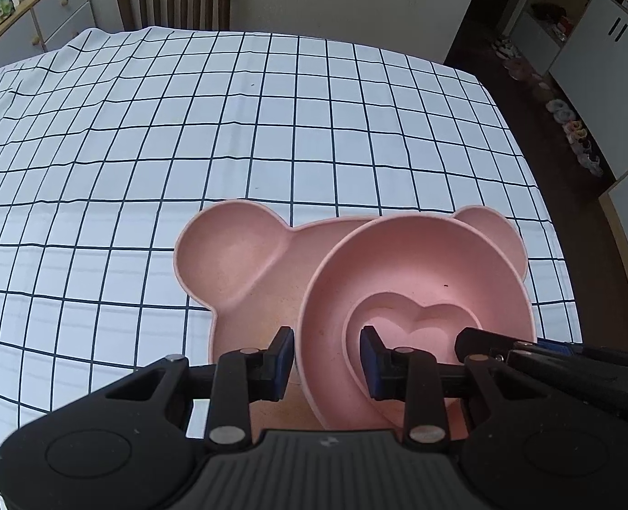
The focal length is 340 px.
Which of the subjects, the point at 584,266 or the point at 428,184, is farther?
the point at 584,266

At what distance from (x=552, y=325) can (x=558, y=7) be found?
9.355ft

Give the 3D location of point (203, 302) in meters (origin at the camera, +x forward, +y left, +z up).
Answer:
(0.191, 0.065, -0.028)

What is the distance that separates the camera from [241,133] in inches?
12.49

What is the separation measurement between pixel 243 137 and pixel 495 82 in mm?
2167

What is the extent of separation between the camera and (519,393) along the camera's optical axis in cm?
7.4

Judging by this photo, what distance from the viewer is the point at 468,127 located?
1.206 ft

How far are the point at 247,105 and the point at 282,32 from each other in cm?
88.0

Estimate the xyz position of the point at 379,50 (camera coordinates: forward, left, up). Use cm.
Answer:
(41.9, -9.1, 29.3)

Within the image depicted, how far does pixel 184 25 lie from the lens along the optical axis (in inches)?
33.78

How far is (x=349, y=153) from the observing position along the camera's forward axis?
0.32m

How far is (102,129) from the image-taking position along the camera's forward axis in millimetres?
305

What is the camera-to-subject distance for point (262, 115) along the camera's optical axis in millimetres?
332

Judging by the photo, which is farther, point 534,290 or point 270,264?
point 534,290

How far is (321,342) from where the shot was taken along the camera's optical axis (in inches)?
5.68

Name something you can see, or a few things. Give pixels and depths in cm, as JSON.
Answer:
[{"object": "round bowl", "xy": [422, 268], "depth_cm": 16.1}, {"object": "pink bear-shaped plate", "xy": [236, 268], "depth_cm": 21.4}, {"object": "white tablecloth", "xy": [285, 131], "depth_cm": 32.4}]

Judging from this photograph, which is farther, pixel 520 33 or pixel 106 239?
pixel 520 33

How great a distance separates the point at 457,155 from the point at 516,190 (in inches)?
3.20
